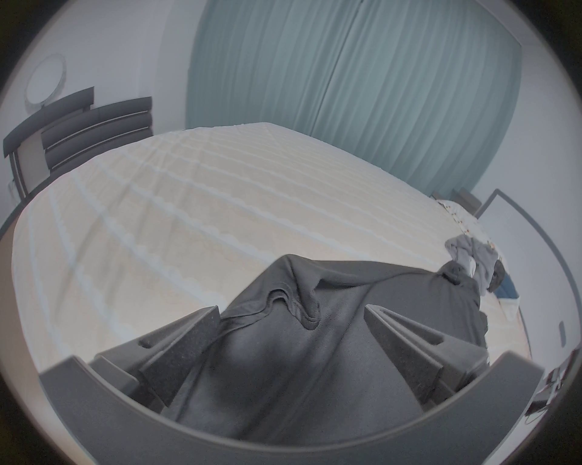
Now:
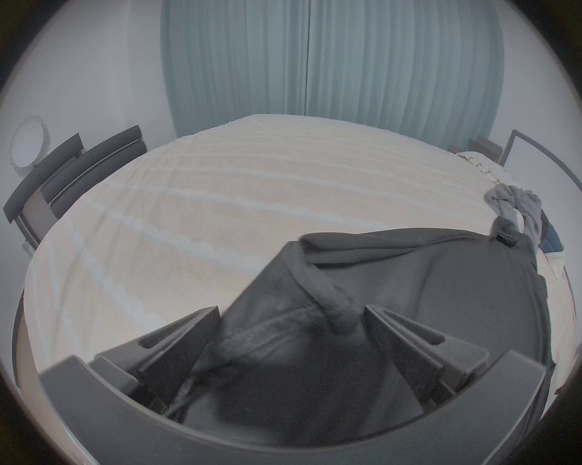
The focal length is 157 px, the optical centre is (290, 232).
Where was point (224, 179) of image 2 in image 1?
[243, 188]
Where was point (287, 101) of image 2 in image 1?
[299, 117]
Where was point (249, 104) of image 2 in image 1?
[262, 110]
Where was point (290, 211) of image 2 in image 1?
[292, 226]
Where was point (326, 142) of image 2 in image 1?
[325, 172]
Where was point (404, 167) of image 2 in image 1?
[382, 207]
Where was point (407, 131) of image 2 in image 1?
[398, 171]
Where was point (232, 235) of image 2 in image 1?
[252, 235]
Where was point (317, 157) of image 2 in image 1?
[315, 185]
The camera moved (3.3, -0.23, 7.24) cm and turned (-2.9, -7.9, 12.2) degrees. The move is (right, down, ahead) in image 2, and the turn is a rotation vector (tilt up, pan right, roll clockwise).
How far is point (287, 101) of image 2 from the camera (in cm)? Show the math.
Match in image 1: (299, 117)
Lens distortion: too large to triangulate
Estimated depth ≈ 105.7 cm
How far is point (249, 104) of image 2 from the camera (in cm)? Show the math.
Match in image 1: (262, 110)
Lens distortion: too large to triangulate
Estimated depth ≈ 114.4 cm
